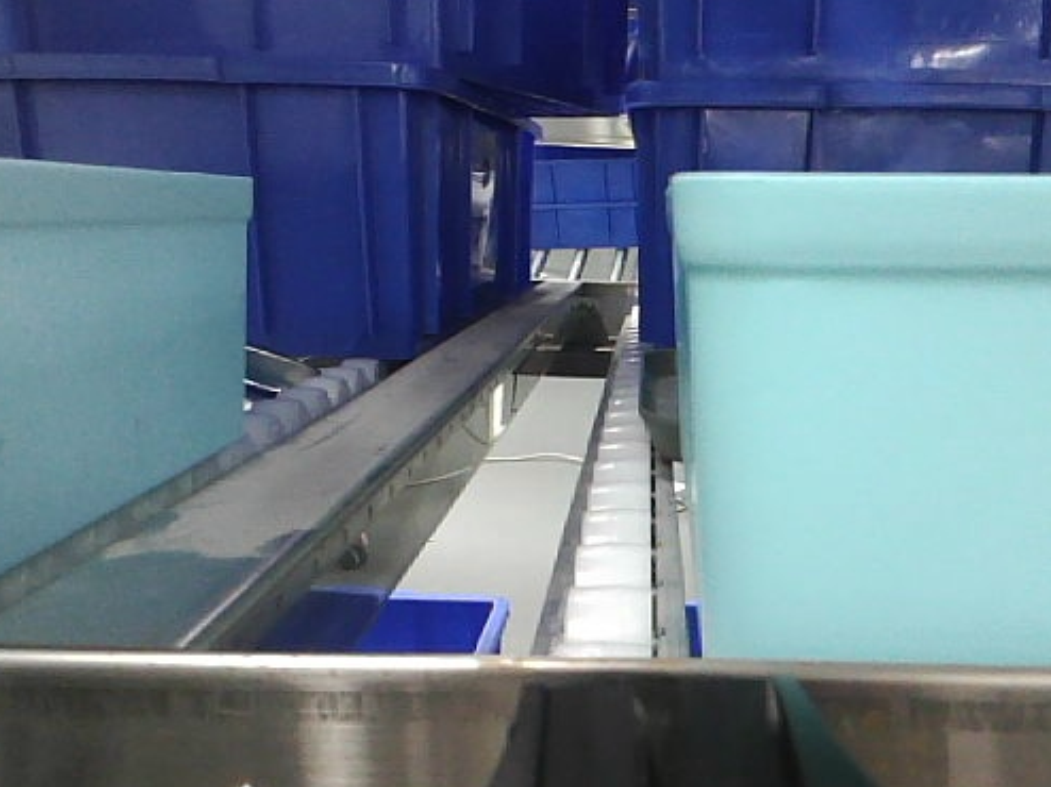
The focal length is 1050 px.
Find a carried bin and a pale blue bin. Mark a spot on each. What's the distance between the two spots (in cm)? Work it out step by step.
Carried bin: at (388, 237), depth: about 61.6 cm
Pale blue bin: at (105, 269), depth: about 34.7 cm
Gap across the image: about 7.5 cm
Depth gap = 61.6 - 34.7 = 26.9 cm
Straight-line distance = sqrt(gap across the image^2 + depth gap^2) = sqrt(7.5^2 + 26.9^2) = 27.9 cm
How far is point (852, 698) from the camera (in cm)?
21.2
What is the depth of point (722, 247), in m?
0.192
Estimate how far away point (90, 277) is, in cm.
34.0
